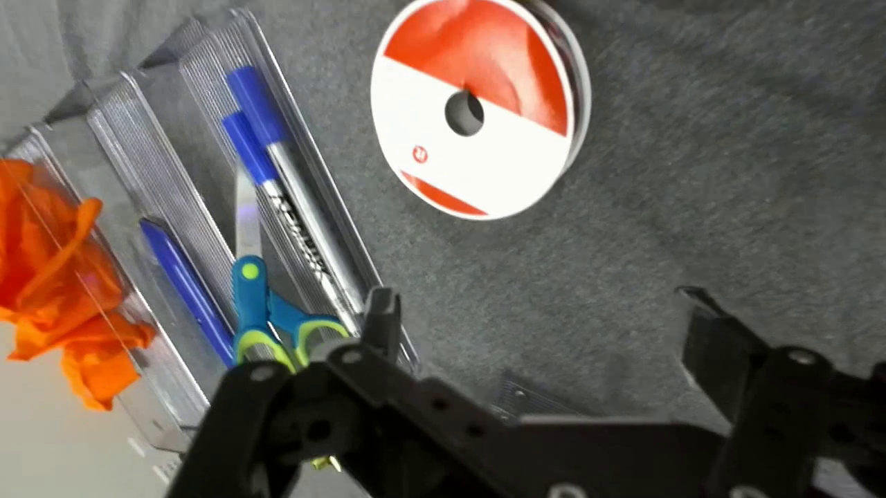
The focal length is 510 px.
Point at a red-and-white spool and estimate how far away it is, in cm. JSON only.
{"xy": [487, 47], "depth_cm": 20.8}
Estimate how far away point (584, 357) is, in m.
0.286
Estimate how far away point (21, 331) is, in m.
0.334
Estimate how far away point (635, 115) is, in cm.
21.7
